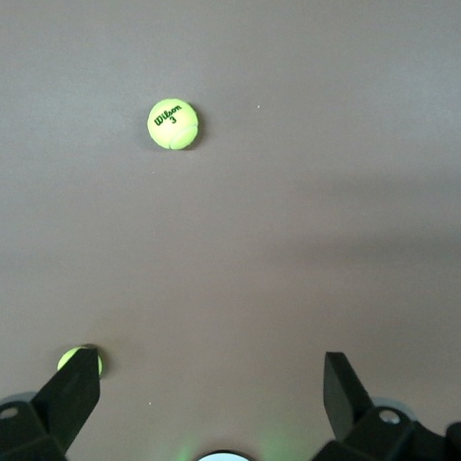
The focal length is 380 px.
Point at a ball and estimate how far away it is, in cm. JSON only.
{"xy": [172, 120], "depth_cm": 50.2}
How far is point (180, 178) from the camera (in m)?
0.578
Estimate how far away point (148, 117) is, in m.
0.560
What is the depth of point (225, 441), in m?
0.678
